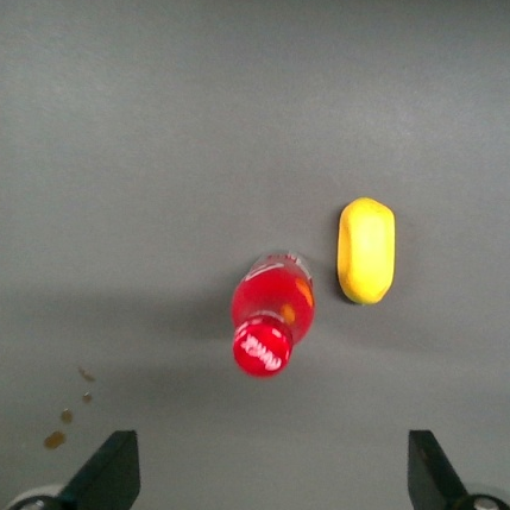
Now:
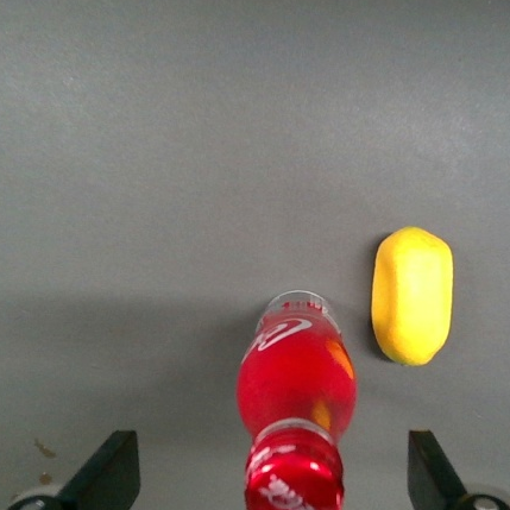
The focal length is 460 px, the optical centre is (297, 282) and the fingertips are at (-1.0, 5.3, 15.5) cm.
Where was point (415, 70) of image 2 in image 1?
[369, 76]
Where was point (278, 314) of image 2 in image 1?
[262, 262]
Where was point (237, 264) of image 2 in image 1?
[233, 228]
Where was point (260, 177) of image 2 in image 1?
[250, 161]
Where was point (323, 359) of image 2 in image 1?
[291, 287]
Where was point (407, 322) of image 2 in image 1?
[359, 269]
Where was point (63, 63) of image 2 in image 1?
[96, 73]
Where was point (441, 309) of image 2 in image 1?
[386, 260]
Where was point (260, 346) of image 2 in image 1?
[247, 278]
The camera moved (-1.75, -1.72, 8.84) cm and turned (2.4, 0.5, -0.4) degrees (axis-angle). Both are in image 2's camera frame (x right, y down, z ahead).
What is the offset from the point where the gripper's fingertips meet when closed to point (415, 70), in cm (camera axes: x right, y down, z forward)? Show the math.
Same point in image 1: (369, 76)
Lens distortion: small
Corrected for the turn = (369, 76) rotated by (-2.4, -0.5, 0.4) degrees = (365, 99)
Disparity in x = 365 - 415 = -50 px
Pixels from centre = 365 - 297 = 68 px
Depth = (focal length * move right - pixels from centre * move ahead) / disparity = (460 * (-1.75) - 68 * 8.84) / (-50) = (-805 - 601.12) / (-50) = -1406.12 / (-50) = 28.1 cm
Right of the camera = (x - centre x) * depth / focal length = (415 - 297) * 28.1 / 460 = 7.2 cm
Down from the camera = (y - centre y) * depth / focal length = (70 - 282) * 28.1 / 460 = -13.0 cm
From the fingertips = (right, down, depth) - fingertips = (7.2, -13.0, 28.1) - (-1.0, 5.3, 15.5) = (8.2, -18.3, 12.6) cm
Between the fingers? no
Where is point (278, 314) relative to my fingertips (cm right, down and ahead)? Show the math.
Same point in image 1: (262, 262)
Lens distortion: small
Corrected for the turn = (262, 262) rotated by (-2.4, -0.5, 0.4) degrees = (258, 281)
Disparity in y = 281 - 314 = -33 px
Pixels from centre = 281 - 282 = -1 px
Depth = (focal length * move down - pixels from centre * move ahead) / disparity = (460 * (-1.72) - (-1) * 8.84) / (-33) = (-791.2 - (-8.84)) / (-33) = -782.36 / (-33) = 23.7 cm
Right of the camera = (x - centre x) * depth / focal length = (278 - 297) * 23.7 / 460 = -1.0 cm
Down from the camera = (y - centre y) * depth / focal length = (314 - 282) * 23.7 / 460 = 1.6 cm
From the fingertips = (right, down, depth) - fingertips = (-1.0, 1.6, 23.7) - (-1.0, 5.3, 15.5) = (0.0, -3.7, 8.2) cm
Between the fingers? no
